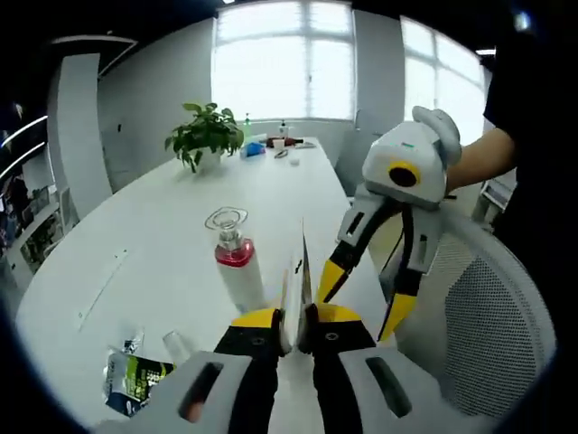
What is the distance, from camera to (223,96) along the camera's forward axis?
1929mm

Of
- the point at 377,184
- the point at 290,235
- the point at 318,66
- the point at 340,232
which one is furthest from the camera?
the point at 318,66

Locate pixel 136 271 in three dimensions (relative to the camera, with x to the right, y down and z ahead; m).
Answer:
(-0.344, 0.122, 0.303)

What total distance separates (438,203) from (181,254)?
449mm

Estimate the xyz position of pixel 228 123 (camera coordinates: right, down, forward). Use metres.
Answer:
(-0.287, -0.416, 0.752)

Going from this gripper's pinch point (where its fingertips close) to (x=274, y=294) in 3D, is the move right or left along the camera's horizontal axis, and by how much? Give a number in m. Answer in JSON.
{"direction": "left", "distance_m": 0.028}

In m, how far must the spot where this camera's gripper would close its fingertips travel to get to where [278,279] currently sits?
0.203

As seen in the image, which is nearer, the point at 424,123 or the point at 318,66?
the point at 424,123

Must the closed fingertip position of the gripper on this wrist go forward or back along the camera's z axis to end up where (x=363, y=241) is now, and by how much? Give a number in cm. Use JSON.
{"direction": "forward", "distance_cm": 4.9}

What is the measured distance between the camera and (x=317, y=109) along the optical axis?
2018 millimetres

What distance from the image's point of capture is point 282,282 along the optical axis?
313mm

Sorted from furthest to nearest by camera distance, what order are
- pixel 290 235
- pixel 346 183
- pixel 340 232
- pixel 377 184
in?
pixel 346 183
pixel 290 235
pixel 340 232
pixel 377 184

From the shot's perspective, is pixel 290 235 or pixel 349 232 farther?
pixel 290 235

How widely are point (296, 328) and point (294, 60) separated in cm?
249.1

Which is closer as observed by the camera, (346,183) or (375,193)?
(375,193)

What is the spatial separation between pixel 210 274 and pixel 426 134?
0.375 meters

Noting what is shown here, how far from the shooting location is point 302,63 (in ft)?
5.650

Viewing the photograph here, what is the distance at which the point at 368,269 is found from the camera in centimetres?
32.8

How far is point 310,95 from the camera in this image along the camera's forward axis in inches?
76.01

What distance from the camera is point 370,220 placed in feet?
0.564

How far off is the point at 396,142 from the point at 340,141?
2.255m

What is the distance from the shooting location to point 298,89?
74.59 inches

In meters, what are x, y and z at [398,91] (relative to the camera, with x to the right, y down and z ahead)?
(1.340, -1.575, 1.765)

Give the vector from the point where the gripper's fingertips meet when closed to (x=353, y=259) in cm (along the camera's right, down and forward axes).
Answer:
(5.9, -1.0, 4.5)

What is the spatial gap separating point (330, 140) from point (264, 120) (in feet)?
2.757

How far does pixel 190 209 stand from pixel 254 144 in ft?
2.283

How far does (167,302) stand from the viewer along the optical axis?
256mm
